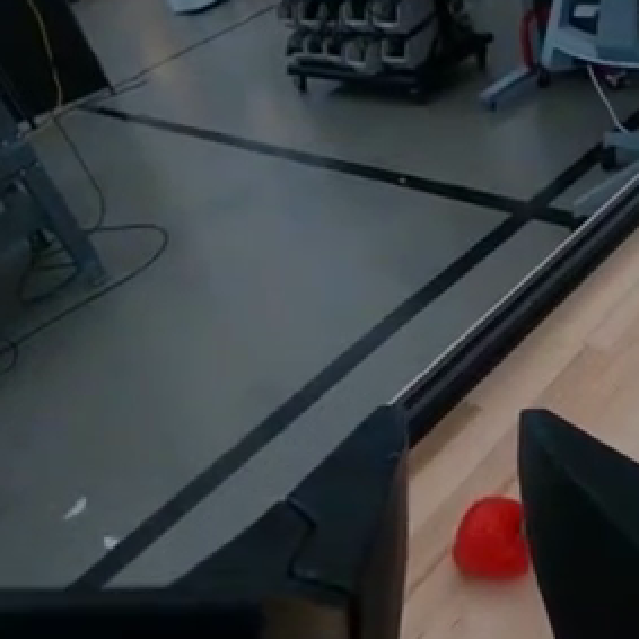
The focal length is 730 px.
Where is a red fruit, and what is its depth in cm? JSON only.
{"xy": [491, 547], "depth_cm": 34.2}
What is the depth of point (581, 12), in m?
1.78
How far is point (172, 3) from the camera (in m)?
5.87
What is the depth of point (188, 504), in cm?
166.2
